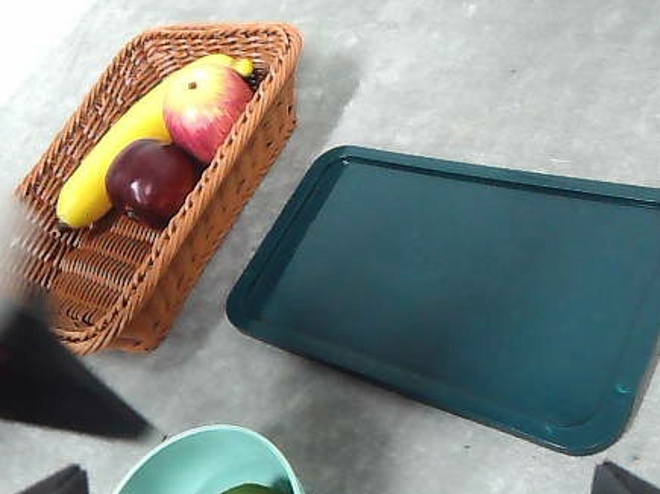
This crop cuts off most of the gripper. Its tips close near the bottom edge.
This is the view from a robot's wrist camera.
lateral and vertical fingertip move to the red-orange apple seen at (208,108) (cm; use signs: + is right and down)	[-9, -4]
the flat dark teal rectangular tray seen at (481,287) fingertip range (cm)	30
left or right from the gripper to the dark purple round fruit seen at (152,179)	left
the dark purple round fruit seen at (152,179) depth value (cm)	49
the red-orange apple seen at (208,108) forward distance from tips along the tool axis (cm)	41
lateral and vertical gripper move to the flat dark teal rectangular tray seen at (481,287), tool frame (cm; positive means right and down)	[8, 6]
